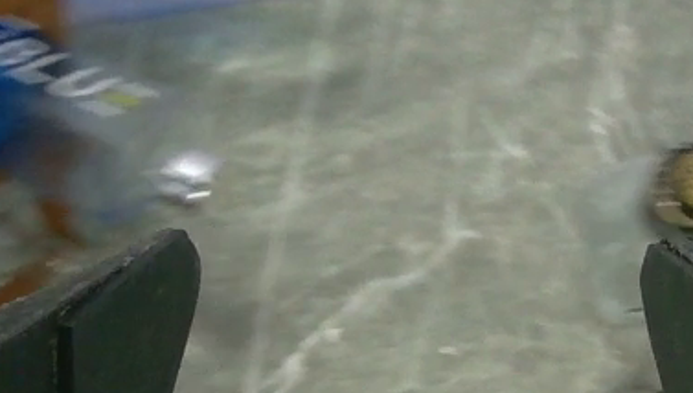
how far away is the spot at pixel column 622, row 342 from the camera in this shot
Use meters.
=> Somewhere near 0.494 meters.
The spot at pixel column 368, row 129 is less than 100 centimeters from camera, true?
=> Yes
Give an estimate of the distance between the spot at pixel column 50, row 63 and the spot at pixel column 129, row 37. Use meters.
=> I get 0.186 meters.
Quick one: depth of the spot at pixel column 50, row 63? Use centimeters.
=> Looks like 45.4 centimeters.
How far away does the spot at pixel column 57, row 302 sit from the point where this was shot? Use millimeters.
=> I'd say 112 millimeters.
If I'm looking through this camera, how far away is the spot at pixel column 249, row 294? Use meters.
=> The spot at pixel column 249, row 294 sits about 0.563 meters away.
